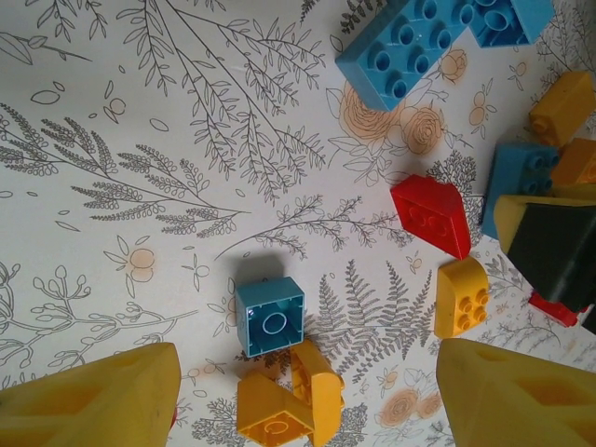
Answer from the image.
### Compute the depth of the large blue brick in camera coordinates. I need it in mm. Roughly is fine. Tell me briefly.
Close to 166mm.

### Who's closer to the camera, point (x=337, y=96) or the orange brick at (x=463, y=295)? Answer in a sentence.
Point (x=337, y=96) is nearer the lens.

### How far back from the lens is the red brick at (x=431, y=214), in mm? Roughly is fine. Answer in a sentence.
It's roughly 197mm from the lens.

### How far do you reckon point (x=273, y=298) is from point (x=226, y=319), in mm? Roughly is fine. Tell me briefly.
Around 37mm, point to point.

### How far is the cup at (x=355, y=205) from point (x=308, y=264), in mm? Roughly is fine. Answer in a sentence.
No cup in view, so I can't say.

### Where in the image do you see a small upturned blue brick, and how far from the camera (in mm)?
(x=271, y=314), 184mm

